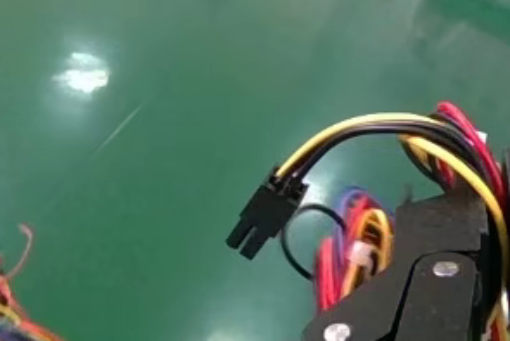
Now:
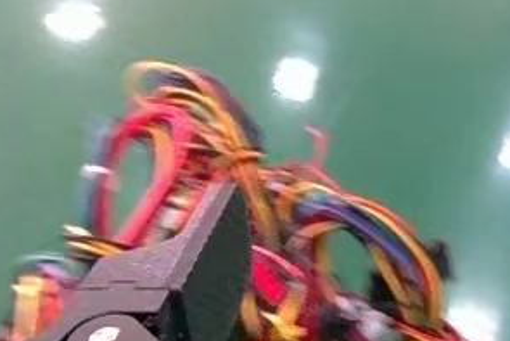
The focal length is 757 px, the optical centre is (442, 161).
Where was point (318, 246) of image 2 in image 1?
out of view
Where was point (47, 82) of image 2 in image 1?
out of view
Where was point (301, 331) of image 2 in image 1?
out of view
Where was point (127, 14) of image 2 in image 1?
out of view
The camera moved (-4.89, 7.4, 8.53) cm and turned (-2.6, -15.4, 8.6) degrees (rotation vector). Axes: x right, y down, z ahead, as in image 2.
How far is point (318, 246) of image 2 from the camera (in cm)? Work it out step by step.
Same point in image 1: out of view, so can't triangulate
Depth ≈ 34.8 cm
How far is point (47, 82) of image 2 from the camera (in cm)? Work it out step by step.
Same point in image 1: out of view, so can't triangulate
Depth ≈ 210.8 cm
